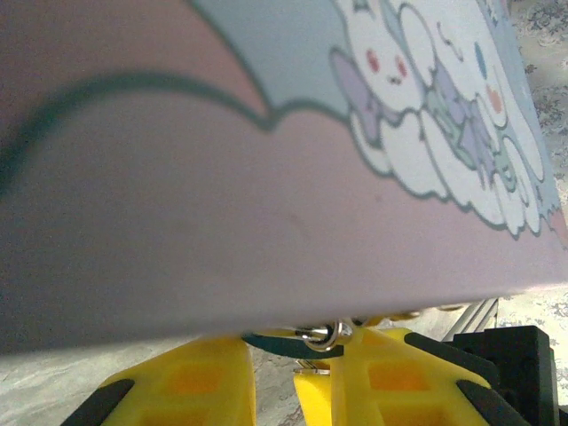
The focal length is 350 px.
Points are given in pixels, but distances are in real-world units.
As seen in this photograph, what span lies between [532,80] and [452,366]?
542 millimetres

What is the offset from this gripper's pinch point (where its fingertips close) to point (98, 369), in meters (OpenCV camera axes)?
(-0.070, 0.022, 0.032)

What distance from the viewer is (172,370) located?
69mm

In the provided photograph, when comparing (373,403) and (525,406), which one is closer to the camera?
(373,403)

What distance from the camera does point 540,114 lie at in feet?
1.544

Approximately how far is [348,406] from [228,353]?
0.085 feet

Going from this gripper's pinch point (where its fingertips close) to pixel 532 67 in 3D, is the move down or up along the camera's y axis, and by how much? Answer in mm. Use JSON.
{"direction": "up", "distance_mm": 231}

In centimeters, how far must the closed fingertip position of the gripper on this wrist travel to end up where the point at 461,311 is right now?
42.3

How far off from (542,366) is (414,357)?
0.108m

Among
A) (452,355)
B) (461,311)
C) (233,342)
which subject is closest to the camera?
(233,342)

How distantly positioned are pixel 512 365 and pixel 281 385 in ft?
0.389

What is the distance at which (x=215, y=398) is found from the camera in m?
0.058

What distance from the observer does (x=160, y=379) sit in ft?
0.212

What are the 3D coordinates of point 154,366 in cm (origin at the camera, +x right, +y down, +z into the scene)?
(-2.6, 3.0, 6.8)

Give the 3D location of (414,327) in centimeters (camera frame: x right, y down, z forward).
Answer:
(12.2, 11.0, 33.4)

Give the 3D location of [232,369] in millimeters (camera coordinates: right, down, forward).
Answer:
(-11, 30, 67)

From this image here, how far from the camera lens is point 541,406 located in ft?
0.433

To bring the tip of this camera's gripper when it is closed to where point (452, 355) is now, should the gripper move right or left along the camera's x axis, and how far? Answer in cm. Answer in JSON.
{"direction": "right", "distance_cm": 6.1}

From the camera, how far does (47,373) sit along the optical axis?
0.371 ft

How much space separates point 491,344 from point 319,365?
0.290 feet

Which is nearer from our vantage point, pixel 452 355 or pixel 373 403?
pixel 373 403

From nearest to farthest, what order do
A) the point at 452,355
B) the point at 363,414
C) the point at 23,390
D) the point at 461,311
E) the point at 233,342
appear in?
1. the point at 363,414
2. the point at 233,342
3. the point at 23,390
4. the point at 452,355
5. the point at 461,311

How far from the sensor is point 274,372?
195mm

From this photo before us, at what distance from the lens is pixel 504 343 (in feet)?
0.494

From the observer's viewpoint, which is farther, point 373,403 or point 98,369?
point 98,369

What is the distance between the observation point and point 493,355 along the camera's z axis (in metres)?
0.152

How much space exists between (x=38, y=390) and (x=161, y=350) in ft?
0.137
